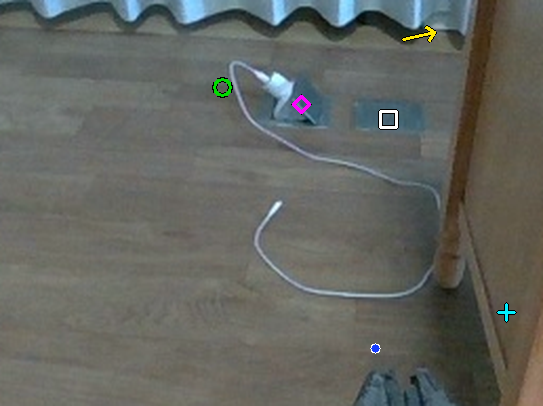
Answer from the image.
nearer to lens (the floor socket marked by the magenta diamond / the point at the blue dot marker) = point at the blue dot marker
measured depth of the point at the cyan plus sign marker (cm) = 66
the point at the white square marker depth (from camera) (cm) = 141
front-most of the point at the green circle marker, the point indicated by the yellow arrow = point at the green circle marker
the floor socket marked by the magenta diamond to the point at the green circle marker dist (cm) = 18
